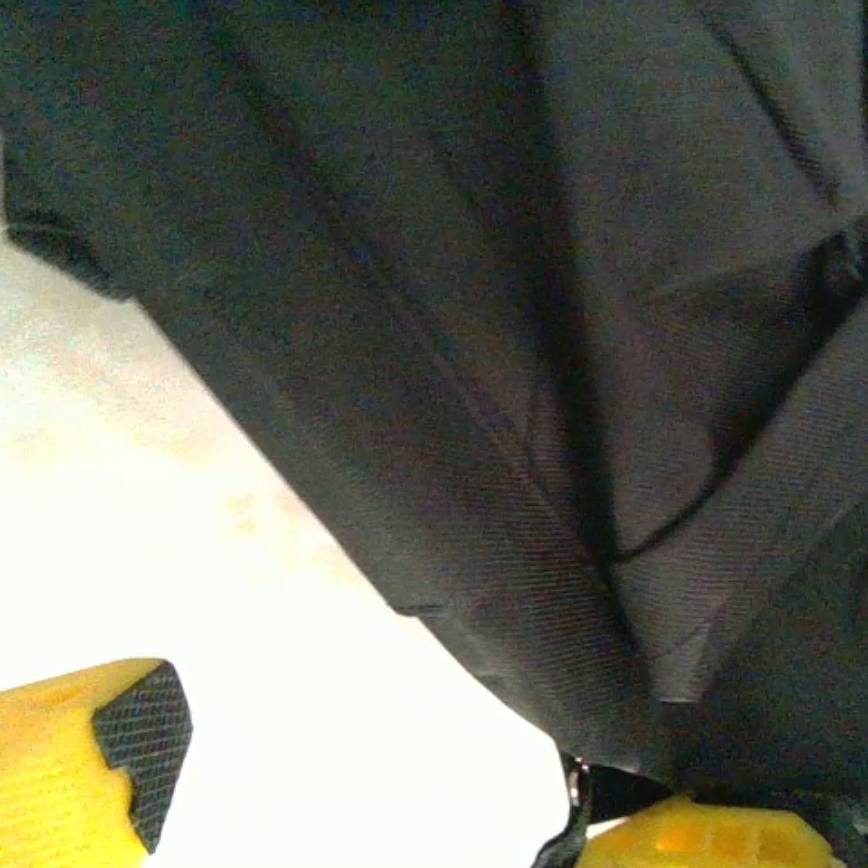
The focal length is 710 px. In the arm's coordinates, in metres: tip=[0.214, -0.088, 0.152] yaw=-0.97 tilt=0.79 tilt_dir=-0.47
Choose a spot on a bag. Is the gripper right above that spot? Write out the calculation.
Bag: pixel (626, 315)
Spot straight below the gripper: (206, 519)
Error right in the image ≈ 0.045 m
Error up in the image ≈ 0.053 m
Image right, in the arm's axes = (cos(yaw), sin(yaw)) = (cos(-0.97), sin(-0.97)) = (0.565, -0.825)
Image up, in the arm's axes = (-sin(yaw), cos(yaw)) = (0.825, 0.565)
Move = error right × image right + error up × image up = 0.045 × (0.565, -0.825) + 0.053 × (0.825, 0.565) = (0.069, -0.007) m
Goal = tip + move = (0.214, -0.088) + (0.069, -0.007) = (0.283, -0.095) m
Length of the move = √(0.069² + (-0.007)²) = 0.069 m
Lined up (within 0.02 m)? 0.069 ≥ 0.02, so no
